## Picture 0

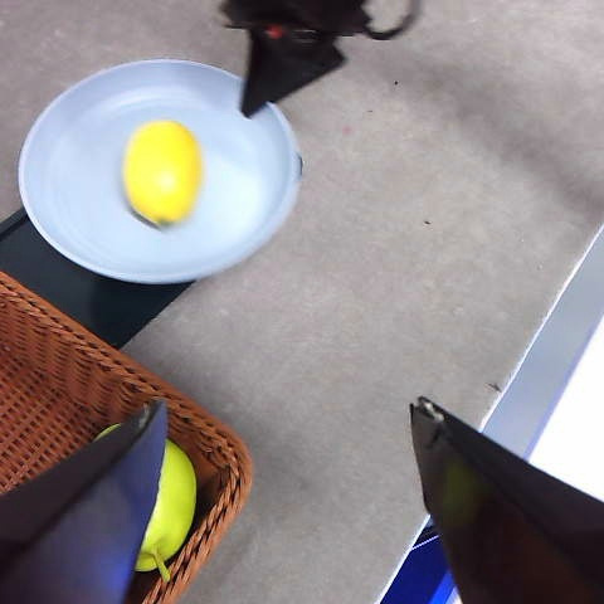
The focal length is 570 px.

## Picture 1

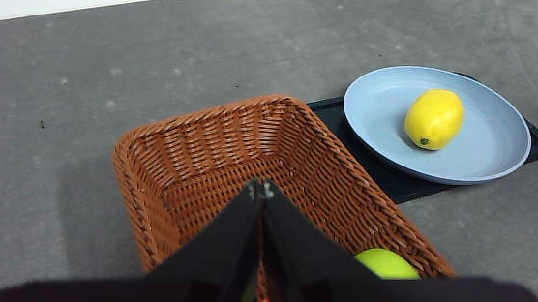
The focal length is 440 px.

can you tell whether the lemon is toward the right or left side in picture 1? right
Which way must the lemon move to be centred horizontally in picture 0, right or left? right
